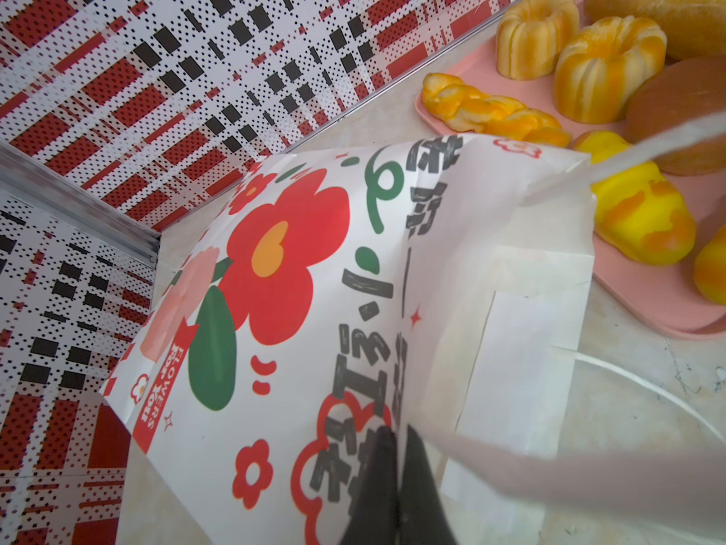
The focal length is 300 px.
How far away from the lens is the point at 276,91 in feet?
1.565

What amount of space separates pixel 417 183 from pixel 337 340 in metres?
0.077

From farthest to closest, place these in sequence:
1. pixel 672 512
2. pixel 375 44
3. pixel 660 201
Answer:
pixel 375 44, pixel 660 201, pixel 672 512

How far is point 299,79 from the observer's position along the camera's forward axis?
18.67 inches

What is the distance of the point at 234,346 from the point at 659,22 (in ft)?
1.373

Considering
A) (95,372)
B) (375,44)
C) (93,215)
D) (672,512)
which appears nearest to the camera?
(672,512)

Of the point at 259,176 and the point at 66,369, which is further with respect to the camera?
the point at 66,369

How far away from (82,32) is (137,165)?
0.514 ft

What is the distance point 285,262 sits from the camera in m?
0.161

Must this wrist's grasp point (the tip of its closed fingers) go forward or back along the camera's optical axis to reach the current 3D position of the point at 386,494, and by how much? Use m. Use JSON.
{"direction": "back", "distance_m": 0.026}

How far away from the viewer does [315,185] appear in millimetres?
178

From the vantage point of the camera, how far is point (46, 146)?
0.447 m

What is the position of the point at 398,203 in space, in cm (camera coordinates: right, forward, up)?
(1.8, 14.4, 3.1)

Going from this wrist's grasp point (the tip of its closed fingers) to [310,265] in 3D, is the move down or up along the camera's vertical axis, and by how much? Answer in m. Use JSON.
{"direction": "up", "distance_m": 0.053}

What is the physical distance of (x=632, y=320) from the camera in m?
0.195

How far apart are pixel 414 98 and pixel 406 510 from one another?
44.8 centimetres

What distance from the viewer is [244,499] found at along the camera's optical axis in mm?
126

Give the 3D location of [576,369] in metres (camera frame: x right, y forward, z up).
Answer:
(0.150, 0.198, -0.063)

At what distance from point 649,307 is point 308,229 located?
232mm

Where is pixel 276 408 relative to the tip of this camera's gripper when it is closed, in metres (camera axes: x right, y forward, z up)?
(-0.045, 0.038, -0.002)

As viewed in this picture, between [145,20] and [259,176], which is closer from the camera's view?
[259,176]

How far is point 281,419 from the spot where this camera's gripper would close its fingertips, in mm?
55

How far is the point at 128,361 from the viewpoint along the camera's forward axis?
205 millimetres

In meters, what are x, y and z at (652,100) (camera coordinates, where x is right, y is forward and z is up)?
(0.227, 0.213, 0.126)

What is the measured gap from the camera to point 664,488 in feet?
0.507

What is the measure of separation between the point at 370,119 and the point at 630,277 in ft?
1.185

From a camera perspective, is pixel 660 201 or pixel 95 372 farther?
pixel 95 372
